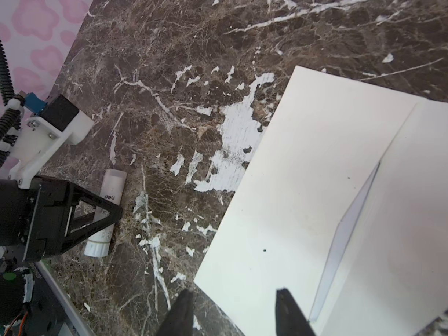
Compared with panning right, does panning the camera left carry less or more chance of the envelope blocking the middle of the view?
less

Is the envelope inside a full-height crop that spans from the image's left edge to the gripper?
no

